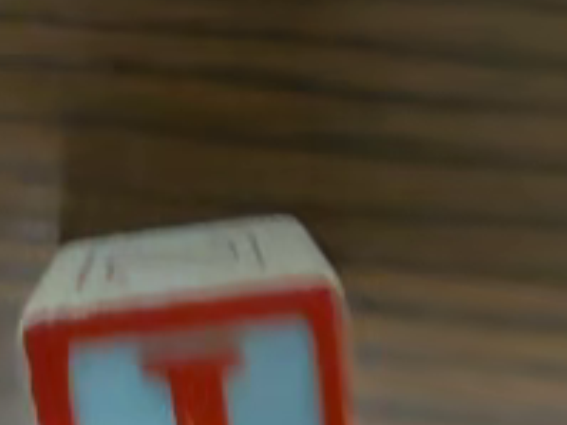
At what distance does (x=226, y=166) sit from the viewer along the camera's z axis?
0.366ft

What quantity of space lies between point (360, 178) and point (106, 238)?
0.104 ft

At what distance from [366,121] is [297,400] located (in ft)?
0.13

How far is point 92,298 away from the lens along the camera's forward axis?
0.08m

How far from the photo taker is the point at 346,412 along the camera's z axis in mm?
86

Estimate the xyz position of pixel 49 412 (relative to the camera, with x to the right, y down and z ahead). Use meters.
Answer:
(-0.021, 0.018, 0.082)

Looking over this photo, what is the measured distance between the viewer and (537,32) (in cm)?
11.3

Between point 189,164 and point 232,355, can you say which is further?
point 189,164

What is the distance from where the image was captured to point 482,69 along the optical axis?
113mm

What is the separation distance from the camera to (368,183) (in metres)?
0.11

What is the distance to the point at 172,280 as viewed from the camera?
8.8 cm

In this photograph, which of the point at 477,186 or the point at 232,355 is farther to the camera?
the point at 477,186

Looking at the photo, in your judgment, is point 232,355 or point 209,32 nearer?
point 232,355

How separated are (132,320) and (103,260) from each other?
0.064 ft

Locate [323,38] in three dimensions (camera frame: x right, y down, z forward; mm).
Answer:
(4, -20, 111)

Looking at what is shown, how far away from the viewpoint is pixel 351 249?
11.5cm

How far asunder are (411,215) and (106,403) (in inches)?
1.91

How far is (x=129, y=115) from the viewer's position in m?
0.11

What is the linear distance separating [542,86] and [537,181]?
0.01 meters

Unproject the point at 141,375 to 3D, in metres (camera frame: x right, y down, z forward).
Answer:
(-0.013, 0.015, 0.083)
